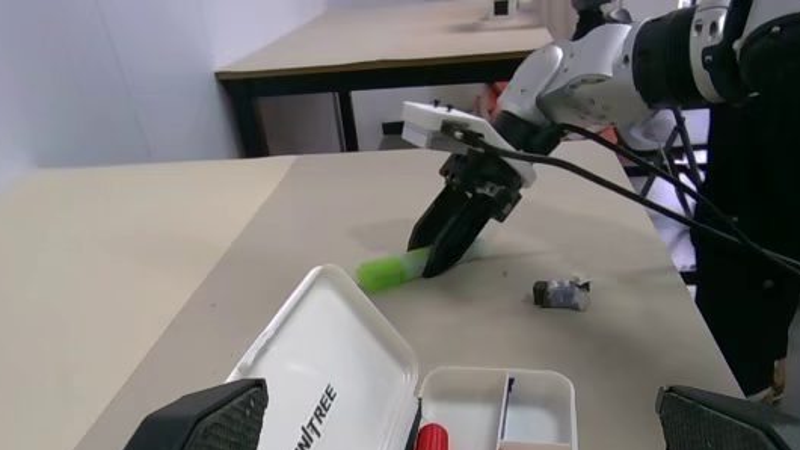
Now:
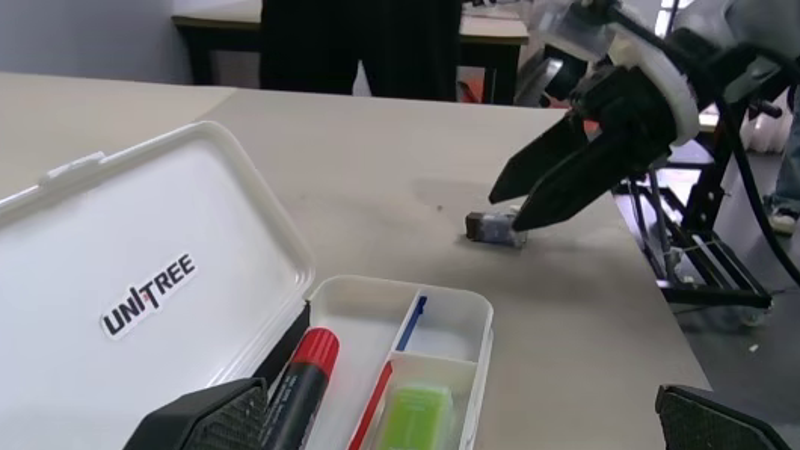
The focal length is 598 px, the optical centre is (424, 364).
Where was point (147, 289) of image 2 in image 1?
[311, 423]
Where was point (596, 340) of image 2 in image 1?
hidden
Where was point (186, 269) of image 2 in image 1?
[331, 397]
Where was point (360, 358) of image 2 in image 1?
[468, 446]
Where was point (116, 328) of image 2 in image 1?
out of view
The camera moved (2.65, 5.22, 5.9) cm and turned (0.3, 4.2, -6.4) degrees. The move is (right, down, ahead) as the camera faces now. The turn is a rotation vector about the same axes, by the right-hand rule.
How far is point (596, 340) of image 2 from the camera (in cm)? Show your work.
Match in image 1: hidden, so can't triangulate
Depth ≈ 31.4 cm
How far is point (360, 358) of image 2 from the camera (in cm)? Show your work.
Match in image 1: (468, 446)
Lens distortion: small
With the camera's turn undone = (468, 446) rotated by (-0.3, -4.2, 6.4) degrees = (415, 451)
Disparity in y = 451 - 358 = 93 px
Pixels from centre = 451 - 364 = 87 px
Depth = (focal length * move down - pixels from centre * move ahead) / disparity = (598 * 5.22 - 87 * 5.9) / 93 = (3121.56 - 513.3) / 93 = 2608.26 / 93 = 28.0 cm
